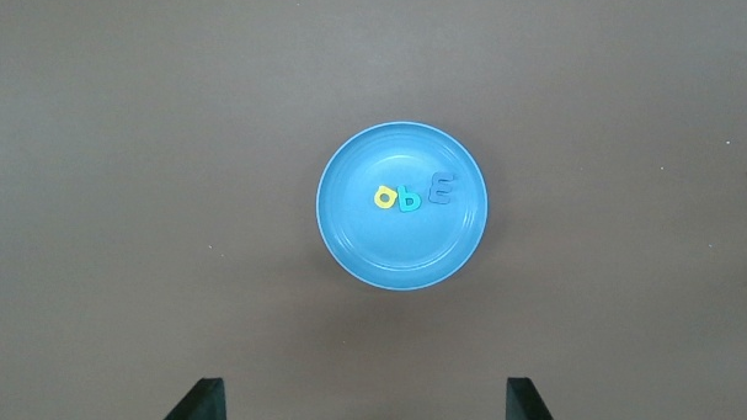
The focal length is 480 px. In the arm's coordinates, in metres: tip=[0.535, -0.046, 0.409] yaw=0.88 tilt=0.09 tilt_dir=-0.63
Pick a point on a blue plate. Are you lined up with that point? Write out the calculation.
Blue plate: at (400, 191)
Spot straight below the gripper: (386, 198)
Gap right in the image ≈ 0.017 m
Gap up in the image ≈ 0.008 m
Image right, in the arm's axes = (cos(yaw), sin(yaw)) = (cos(0.88), sin(0.88)) = (0.637, 0.771)
Image up, in the arm's axes = (-sin(yaw), cos(yaw)) = (-0.771, 0.637)
Move = gap right * image right + gap up * image up = 0.017 * (0.637, 0.771) + 0.008 * (-0.771, 0.637) = (0.005, 0.018) m
Goal = tip + move = (0.535, -0.046) + (0.005, 0.018) = (0.540, -0.028) m
Distance to move = sqrt(0.005^2 + 0.018^2) = 0.019 m
Lined up (within 0.02 m)? 0.019 < 0.02, so yes
